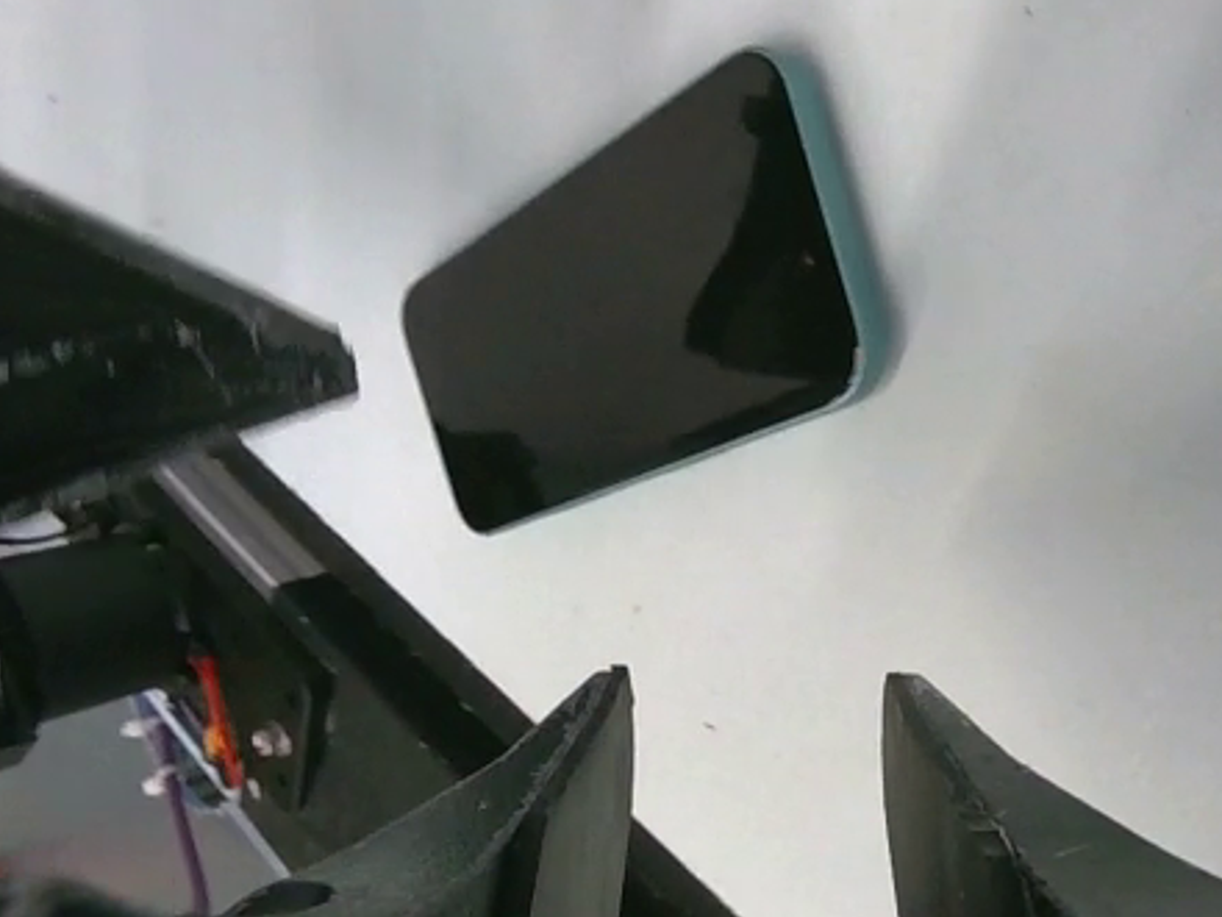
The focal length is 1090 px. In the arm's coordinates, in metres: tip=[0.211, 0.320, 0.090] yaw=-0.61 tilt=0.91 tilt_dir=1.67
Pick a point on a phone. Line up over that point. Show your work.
Phone: at (676, 304)
Going straight down, the gripper lands at: (1015, 588)
Error right in the image: about -0.075 m
Error up in the image: about 0.052 m
Image right, in the arm's axes = (cos(yaw), sin(yaw)) = (cos(-0.61), sin(-0.61)) = (0.820, -0.573)
Image up, in the arm's axes = (-sin(yaw), cos(yaw)) = (0.573, 0.820)
Move = error right * image right + error up * image up = -0.075 * (0.820, -0.573) + 0.052 * (0.573, 0.820) = (-0.032, 0.086) m
New position = tip + move = (0.211, 0.320) + (-0.032, 0.086) = (0.179, 0.406) m
Length of the move = sqrt((-0.032)^2 + 0.086^2) = 0.092 m
Already lined up (within 0.02 m)? 0.092 >= 0.02, so no
